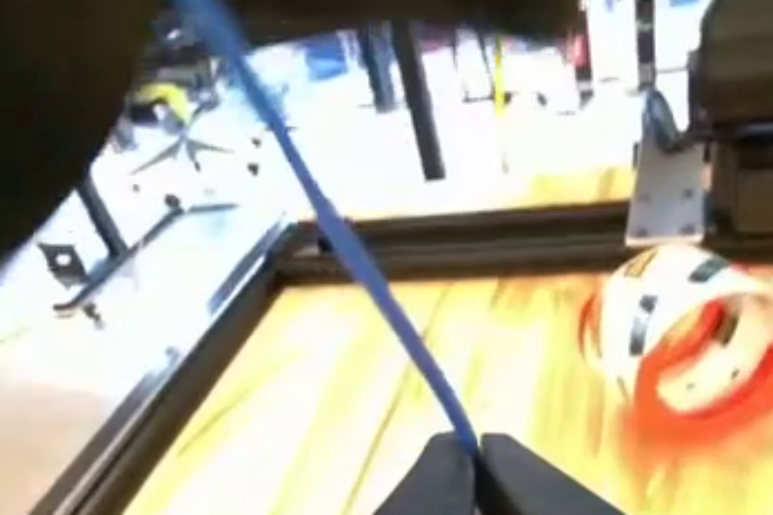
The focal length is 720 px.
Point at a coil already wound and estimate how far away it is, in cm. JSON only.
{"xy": [711, 340], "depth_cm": 34.8}
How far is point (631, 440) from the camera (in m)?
0.38
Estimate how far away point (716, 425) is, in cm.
35.1
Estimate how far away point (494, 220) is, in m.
0.57
